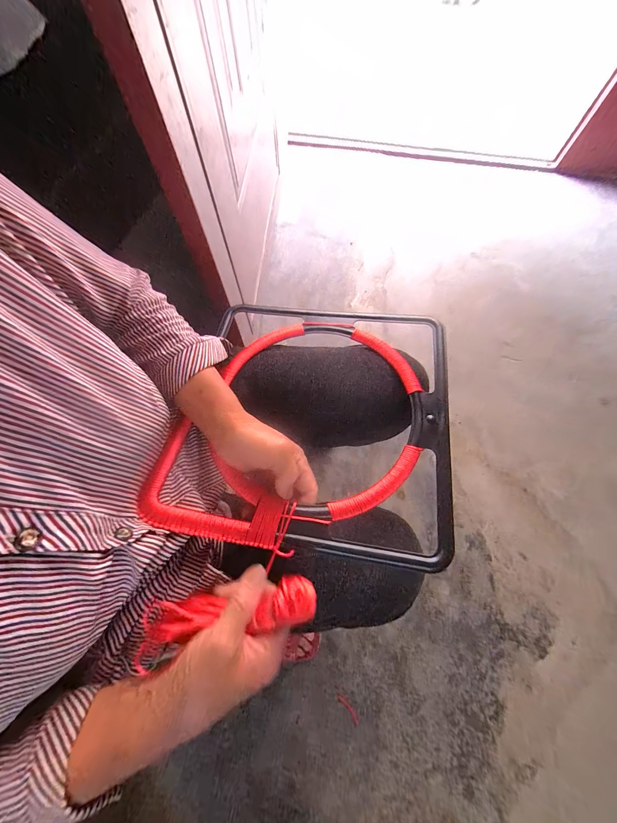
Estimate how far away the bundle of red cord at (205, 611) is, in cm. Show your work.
Endpoints: (138, 650), (316, 594)
True span ≈ 16.5 cm
Span in the image = √((316 - 138)² + (650 - 594)²) = 187 px
Focal length ≈ 270 px
Distance from the camera = focal length · true span / span in the image = 270 · 16.5 / 187 = 23.8 cm
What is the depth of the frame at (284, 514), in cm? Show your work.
Endpoints: (137, 499), (453, 499)
True span ≈ 39.6 cm
Span in the image = 453 - 137 = 316 px
Distance from the camera = focal length · true span / span in the image = 270 · 39.6 / 316 = 33.8 cm
